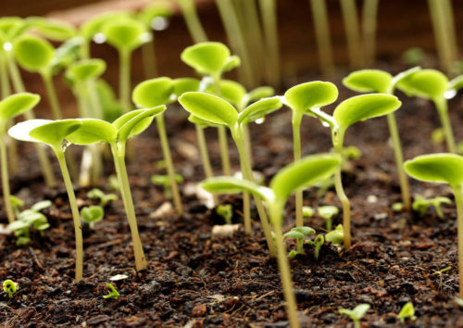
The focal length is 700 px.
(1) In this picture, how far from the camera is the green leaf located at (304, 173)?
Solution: That's 7.1 in.
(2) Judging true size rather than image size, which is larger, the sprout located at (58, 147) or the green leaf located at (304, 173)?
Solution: Going with the sprout.
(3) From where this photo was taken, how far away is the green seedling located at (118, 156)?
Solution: Roughly 8.8 in.
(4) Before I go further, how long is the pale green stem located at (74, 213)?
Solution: I make the pale green stem located at (74, 213) about 1.7 in.
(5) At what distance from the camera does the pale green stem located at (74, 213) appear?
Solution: Somewhere near 9.0 in.
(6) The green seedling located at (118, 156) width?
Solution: 1.2 in wide.
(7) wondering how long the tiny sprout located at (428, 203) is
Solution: That's around 0.6 in.
